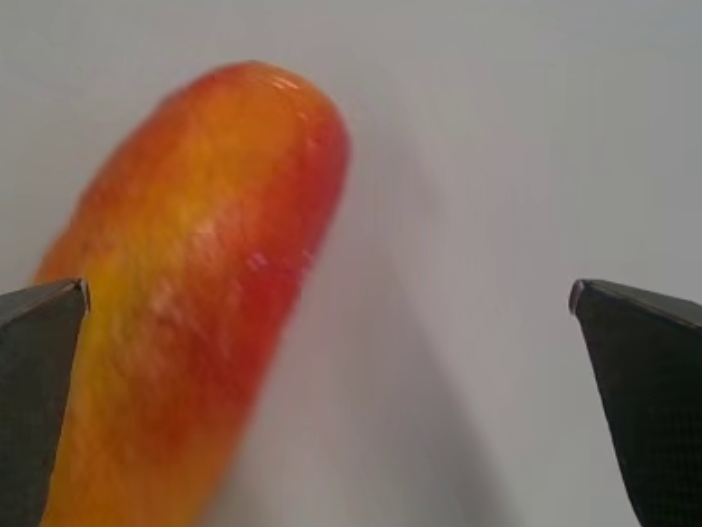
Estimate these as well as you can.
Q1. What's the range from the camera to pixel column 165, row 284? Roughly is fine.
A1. About 5 in from the camera.

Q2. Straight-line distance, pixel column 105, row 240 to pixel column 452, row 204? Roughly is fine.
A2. It's about 4 in.

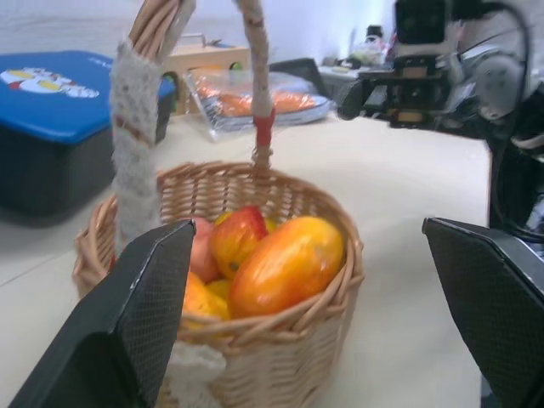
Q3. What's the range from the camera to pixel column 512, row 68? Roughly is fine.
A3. About 11 in from the camera.

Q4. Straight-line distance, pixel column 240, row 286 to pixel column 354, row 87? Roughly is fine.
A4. It's about 7 in.

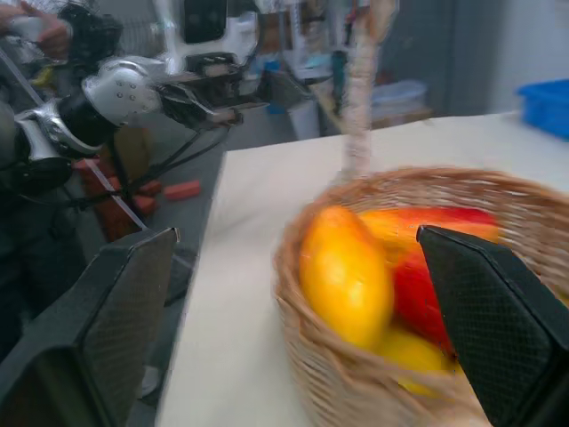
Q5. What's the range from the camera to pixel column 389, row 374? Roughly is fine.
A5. About 5 in from the camera.

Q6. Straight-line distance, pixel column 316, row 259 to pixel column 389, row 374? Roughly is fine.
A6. It's about 3 in.

